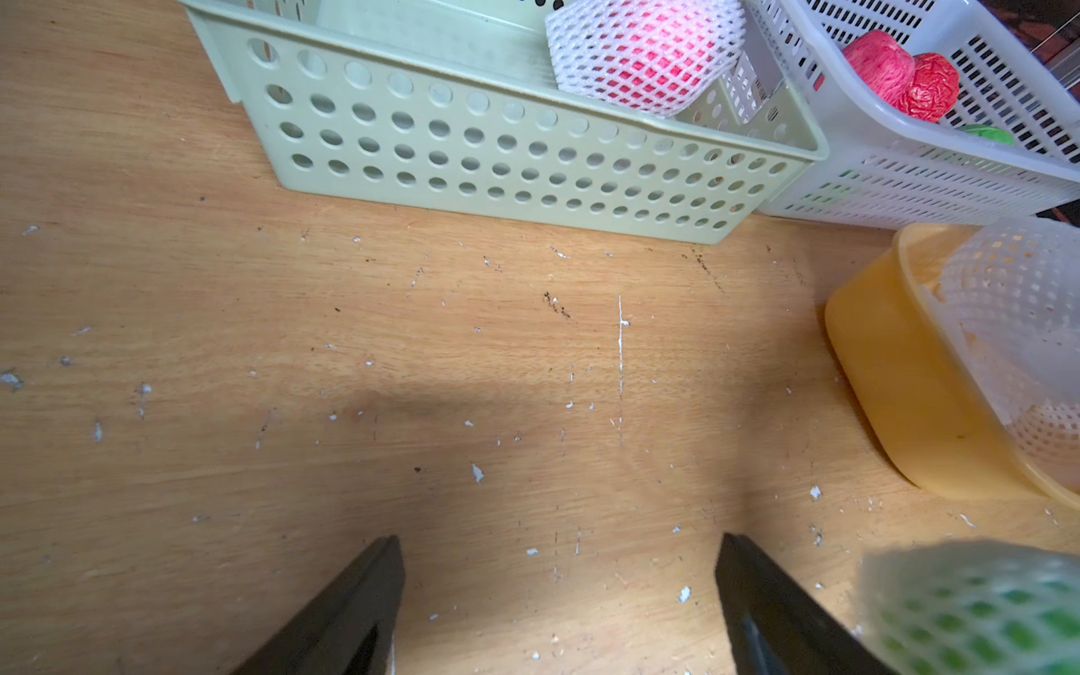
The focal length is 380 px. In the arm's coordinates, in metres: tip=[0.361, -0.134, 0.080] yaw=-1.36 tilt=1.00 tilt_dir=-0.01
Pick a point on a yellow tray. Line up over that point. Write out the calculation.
Yellow tray: at (894, 379)
Going straight down, the gripper lands at: (496, 558)
Gap right in the image ~ 0.223 m
Gap up in the image ~ 0.087 m
Image right, in the arm's axes = (cos(yaw), sin(yaw)) = (cos(-1.36), sin(-1.36)) = (0.209, -0.978)
Image up, in the arm's axes = (-sin(yaw), cos(yaw)) = (0.978, 0.209)
Move = gap right * image right + gap up * image up = 0.223 * (0.209, -0.978) + 0.087 * (0.978, 0.209) = (0.132, -0.200) m
Goal = tip + move = (0.361, -0.134) + (0.132, -0.200) = (0.493, -0.334) m
Length of the move = sqrt(0.132**2 + (-0.200)**2) = 0.240 m
Lined up already (within 0.02 m)? 0.240 >= 0.02, so no
